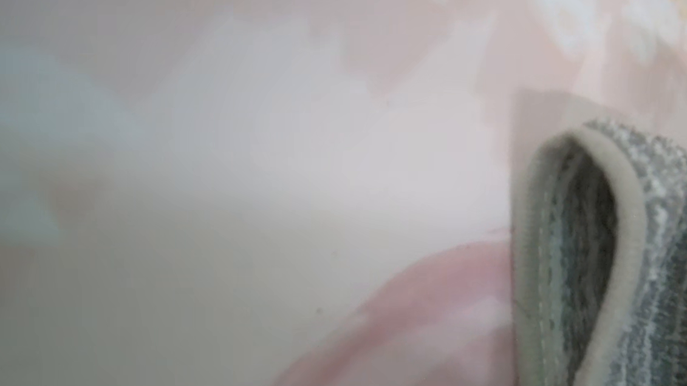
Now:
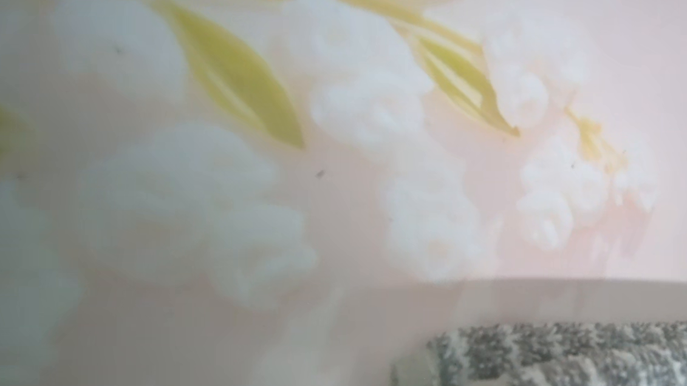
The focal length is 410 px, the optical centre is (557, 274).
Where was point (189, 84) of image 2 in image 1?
out of view
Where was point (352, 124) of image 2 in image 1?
out of view
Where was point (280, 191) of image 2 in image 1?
out of view
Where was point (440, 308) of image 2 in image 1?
[564, 76]
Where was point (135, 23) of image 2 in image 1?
out of view
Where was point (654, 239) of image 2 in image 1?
out of view
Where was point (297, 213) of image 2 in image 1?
out of view
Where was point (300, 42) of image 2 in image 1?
out of view
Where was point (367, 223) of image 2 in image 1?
out of view
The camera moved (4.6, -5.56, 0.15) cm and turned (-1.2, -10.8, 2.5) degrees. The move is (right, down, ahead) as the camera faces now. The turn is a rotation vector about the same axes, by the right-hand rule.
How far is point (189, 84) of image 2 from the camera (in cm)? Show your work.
In image 1: out of view, so can't triangulate
Estimated depth ≈ 7.1 cm
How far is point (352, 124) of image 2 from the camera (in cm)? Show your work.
In image 1: out of view, so can't triangulate
Estimated depth ≈ 8.5 cm
